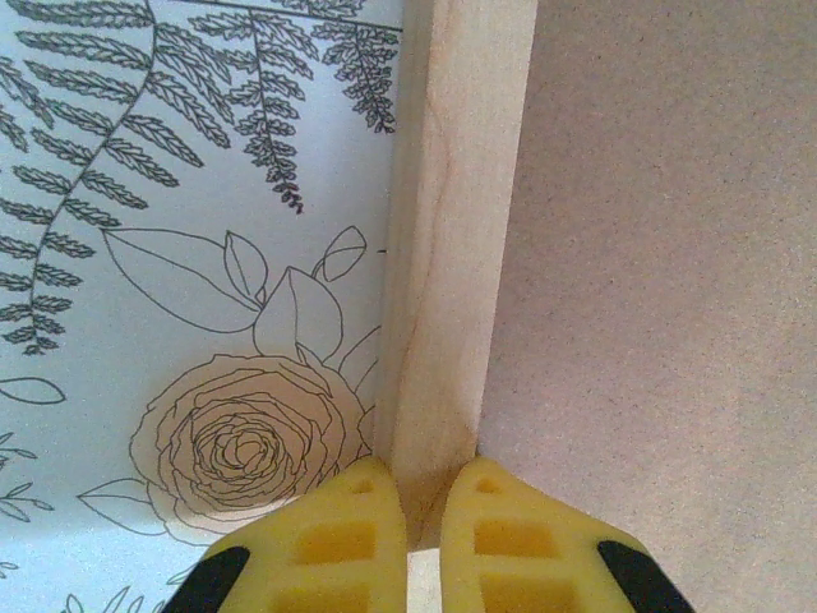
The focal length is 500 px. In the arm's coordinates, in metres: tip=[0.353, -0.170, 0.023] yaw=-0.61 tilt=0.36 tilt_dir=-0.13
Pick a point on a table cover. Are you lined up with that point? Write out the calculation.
Table cover: pixel (89, 294)
Spot straight below the gripper: (422, 489)
Gap right in the image ≈ -0.051 m
Gap up in the image ≈ 0.041 m
Image right, in the arm's axes = (cos(yaw), sin(yaw)) = (cos(-0.61), sin(-0.61)) = (0.820, -0.573)
Image up, in the arm's axes = (-sin(yaw), cos(yaw)) = (0.573, 0.820)
Move = gap right × image right + gap up × image up = -0.051 × (0.820, -0.573) + 0.041 × (0.573, 0.820) = (-0.018, 0.063) m
New position = tip + move = (0.353, -0.170) + (-0.018, 0.063) = (0.335, -0.107) m
Length of the move = √((-0.018)² + 0.063²) = 0.066 m
Lined up (within 0.02 m)? 0.066 ≥ 0.02, so no
